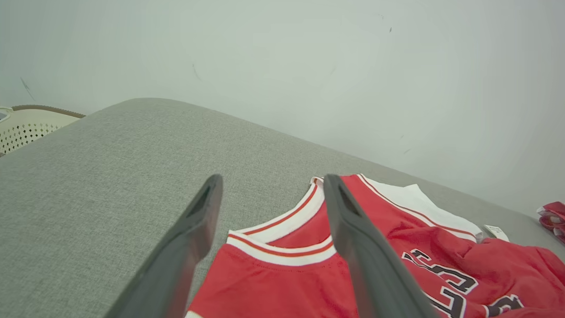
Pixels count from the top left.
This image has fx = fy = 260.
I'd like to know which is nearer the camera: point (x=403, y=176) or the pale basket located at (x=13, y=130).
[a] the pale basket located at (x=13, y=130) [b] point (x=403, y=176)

b

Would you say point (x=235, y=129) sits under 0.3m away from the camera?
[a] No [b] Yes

a

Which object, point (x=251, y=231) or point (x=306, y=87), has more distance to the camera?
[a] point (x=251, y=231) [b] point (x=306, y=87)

b

